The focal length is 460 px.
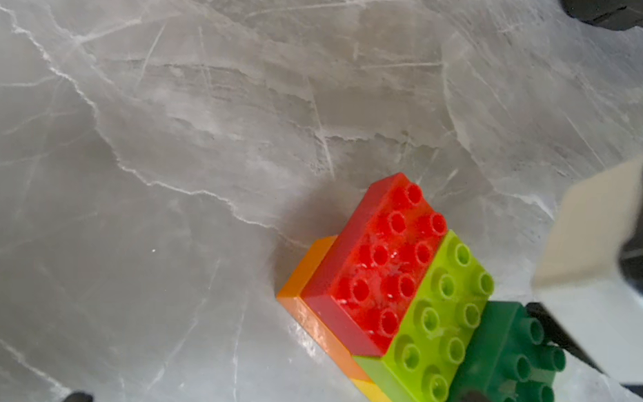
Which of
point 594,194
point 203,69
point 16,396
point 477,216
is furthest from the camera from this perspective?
point 477,216

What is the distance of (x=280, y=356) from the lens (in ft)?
0.650

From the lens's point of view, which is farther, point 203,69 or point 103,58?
point 203,69

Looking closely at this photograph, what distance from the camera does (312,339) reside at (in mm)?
207

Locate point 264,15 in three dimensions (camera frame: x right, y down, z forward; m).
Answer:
(-0.029, -0.087, 0.222)

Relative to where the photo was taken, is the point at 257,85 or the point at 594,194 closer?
the point at 594,194

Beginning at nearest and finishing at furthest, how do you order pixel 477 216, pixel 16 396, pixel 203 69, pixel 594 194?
pixel 594 194
pixel 16 396
pixel 203 69
pixel 477 216

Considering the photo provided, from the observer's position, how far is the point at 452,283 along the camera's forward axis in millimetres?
199

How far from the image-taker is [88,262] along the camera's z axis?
0.534ft

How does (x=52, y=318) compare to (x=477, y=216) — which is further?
(x=477, y=216)

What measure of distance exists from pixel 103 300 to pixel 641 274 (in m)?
0.155

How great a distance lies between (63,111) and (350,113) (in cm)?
13.6

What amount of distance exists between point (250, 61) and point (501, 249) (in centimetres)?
17.6

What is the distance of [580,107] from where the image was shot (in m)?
0.360

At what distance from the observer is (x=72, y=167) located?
0.538ft

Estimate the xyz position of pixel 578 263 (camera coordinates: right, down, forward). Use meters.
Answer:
(0.047, 0.010, 0.093)

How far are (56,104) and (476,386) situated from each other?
7.39 inches

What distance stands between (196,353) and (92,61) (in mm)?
115

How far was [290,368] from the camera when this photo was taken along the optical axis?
0.655 feet

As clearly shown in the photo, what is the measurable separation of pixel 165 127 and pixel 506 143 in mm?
216

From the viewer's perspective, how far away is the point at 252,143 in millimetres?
207

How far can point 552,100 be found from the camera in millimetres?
342

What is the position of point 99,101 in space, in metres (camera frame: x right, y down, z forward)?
(-0.088, -0.037, 0.173)
